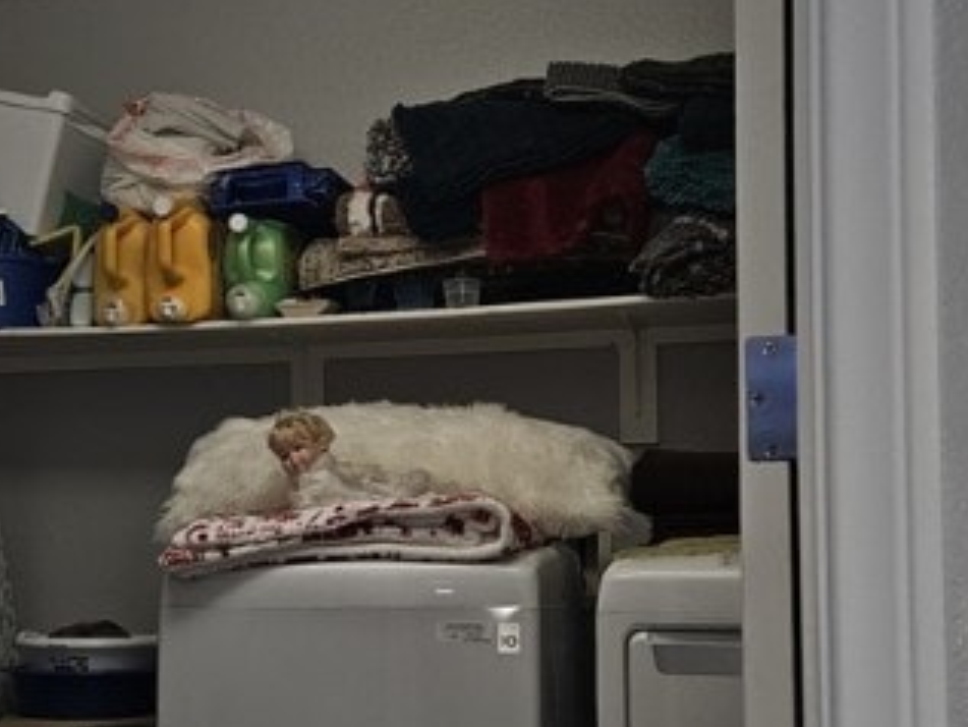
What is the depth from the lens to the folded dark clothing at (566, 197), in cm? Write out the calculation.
Edges: (481, 206), (647, 206)
Actual size parallel to the image plane ~ 32.6 cm
Apparent size = 647 - 481 = 166 px
Focal length ~ 1530 px
Distance from the camera = focal length * actual size / apparent size = 1530 * 32.6 / 166 = 300.5 cm
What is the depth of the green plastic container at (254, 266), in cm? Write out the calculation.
Edges: (243, 213), (243, 320)
Actual size parallel to the image plane ~ 22.5 cm
Apparent size = 320 - 213 = 107 px
Distance from the camera = focal length * actual size / apparent size = 1530 * 22.5 / 107 = 321.7 cm
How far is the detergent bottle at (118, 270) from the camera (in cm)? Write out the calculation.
Edges: (123, 212), (120, 328)
Actual size parallel to the image plane ~ 24.6 cm
Apparent size = sqrt((123 - 120)**2 + (328 - 212)**2) = 116 px
Distance from the camera = focal length * actual size / apparent size = 1530 * 24.6 / 116 = 324.5 cm
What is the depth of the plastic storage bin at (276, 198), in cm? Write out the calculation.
Edges: (209, 185), (340, 203)
Actual size parallel to the image plane ~ 28.1 cm
Apparent size = sqrt((340 - 209)**2 + (203 - 185)**2) = 132 px
Distance from the camera = focal length * actual size / apparent size = 1530 * 28.1 / 132 = 325.7 cm
